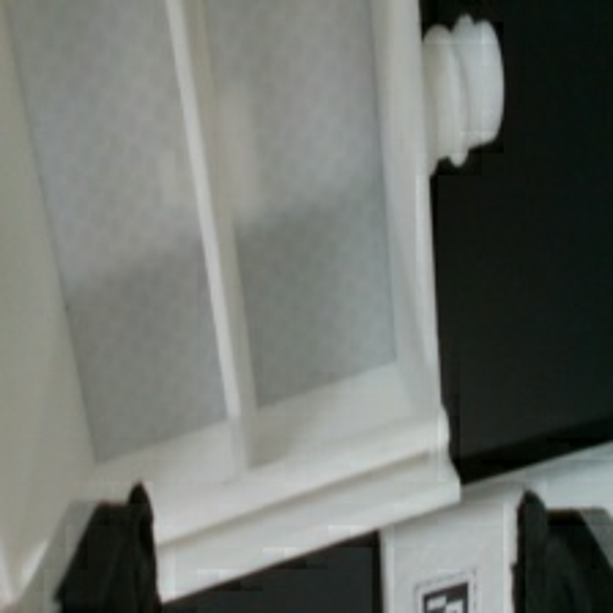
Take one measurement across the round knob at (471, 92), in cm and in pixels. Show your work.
Actual size ≈ 2.2 cm
Edge pixels: (424, 95), (500, 91)
Size in the image = √((500 − 424)² + (95 − 91)²) = 76 px
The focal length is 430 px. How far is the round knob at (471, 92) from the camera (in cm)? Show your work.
Depth = focal length × actual size / size in the image = 430 × 2.2 / 76 = 12.4 cm
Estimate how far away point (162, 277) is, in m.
0.16
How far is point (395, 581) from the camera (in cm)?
18.2
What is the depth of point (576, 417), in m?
0.19
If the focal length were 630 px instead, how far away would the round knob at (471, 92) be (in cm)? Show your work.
Depth = focal length × actual size / size in the image = 630 × 2.2 / 76 = 18.2 cm
